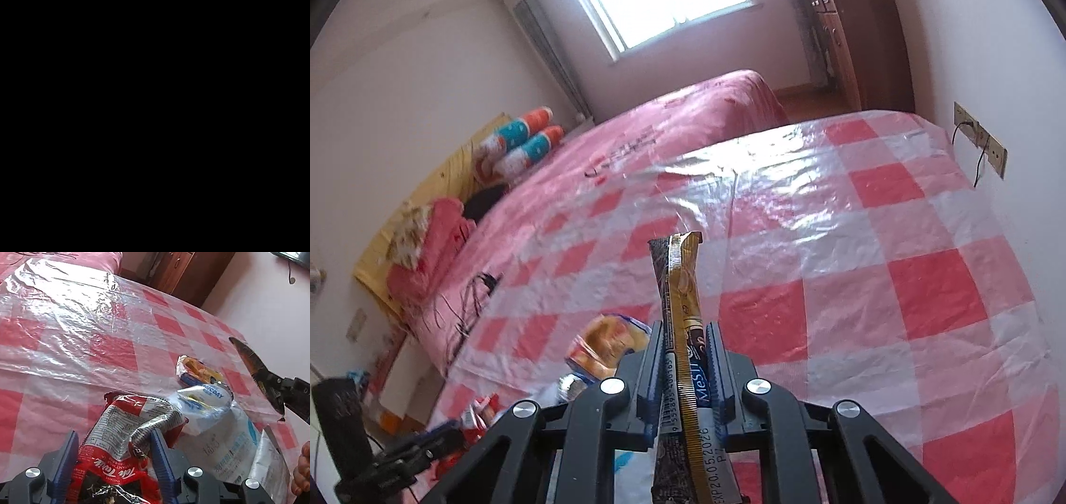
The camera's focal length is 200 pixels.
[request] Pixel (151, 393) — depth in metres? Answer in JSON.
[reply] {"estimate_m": 0.210}
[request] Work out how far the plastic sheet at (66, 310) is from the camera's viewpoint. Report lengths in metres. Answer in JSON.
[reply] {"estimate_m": 0.244}
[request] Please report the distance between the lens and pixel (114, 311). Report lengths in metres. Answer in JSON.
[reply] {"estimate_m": 0.299}
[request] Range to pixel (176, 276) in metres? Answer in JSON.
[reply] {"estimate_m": 1.573}
